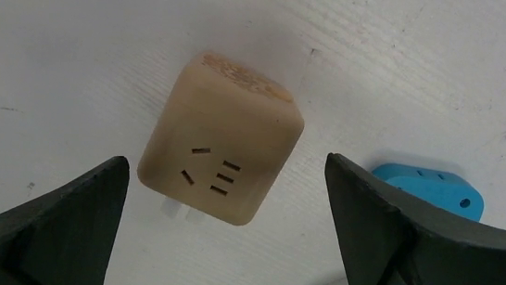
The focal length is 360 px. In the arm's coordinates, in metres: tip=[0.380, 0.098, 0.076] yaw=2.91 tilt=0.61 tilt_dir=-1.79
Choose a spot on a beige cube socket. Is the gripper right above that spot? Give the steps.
Beige cube socket: pixel (221, 138)
Going straight down, the gripper lands at: (228, 158)
Error right in the picture ≈ -0.003 m
Error up in the picture ≈ 0.009 m
Picture right, in the arm's axes = (cos(yaw), sin(yaw)) = (cos(2.91), sin(2.91)) = (-0.973, 0.230)
Picture up, in the arm's axes = (-sin(yaw), cos(yaw)) = (-0.230, -0.973)
Move = error right × picture right + error up × picture up = -0.003 × (-0.973, 0.230) + 0.009 × (-0.230, -0.973) = (0.001, -0.009) m
New position = tip + move = (0.380, 0.098) + (0.001, -0.009) = (0.381, 0.089) m
Distance to move = √(0.001² + (-0.009)²) = 0.009 m
Lined up (within 0.02 m)? 0.009 < 0.02, so yes
